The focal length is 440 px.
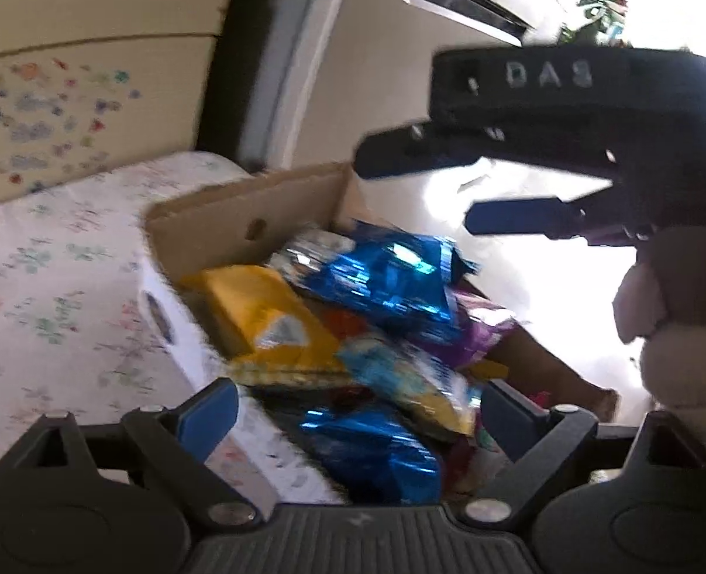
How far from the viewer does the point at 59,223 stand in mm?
326

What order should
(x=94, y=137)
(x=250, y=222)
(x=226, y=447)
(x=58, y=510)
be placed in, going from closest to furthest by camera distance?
(x=58, y=510) < (x=226, y=447) < (x=250, y=222) < (x=94, y=137)

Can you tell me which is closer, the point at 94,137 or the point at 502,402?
the point at 502,402

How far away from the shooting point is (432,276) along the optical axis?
0.24 metres

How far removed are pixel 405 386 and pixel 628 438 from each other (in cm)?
13.6

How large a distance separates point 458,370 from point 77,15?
0.41 m

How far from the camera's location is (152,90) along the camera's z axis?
1.271ft

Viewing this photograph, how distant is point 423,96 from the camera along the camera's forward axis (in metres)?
0.59

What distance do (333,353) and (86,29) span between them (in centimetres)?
35.3

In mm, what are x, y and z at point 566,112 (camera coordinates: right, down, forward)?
(50, -41, 87)

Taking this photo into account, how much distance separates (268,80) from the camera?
0.48 meters

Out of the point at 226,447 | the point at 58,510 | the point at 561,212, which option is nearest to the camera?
the point at 58,510

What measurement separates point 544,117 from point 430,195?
0.81m

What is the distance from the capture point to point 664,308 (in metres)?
0.11

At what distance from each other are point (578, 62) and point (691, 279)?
7.0 cm

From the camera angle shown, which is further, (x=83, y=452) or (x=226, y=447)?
(x=226, y=447)

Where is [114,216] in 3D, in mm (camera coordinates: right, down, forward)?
(-220, -64, 357)

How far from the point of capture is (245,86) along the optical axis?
0.51m

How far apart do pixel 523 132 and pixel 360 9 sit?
38.8 centimetres

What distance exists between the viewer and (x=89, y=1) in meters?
0.27

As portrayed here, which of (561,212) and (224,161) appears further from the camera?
(224,161)

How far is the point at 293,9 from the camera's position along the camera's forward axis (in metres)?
0.42

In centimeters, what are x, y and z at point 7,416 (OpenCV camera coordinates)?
(-21.1, 8.0, 19.5)
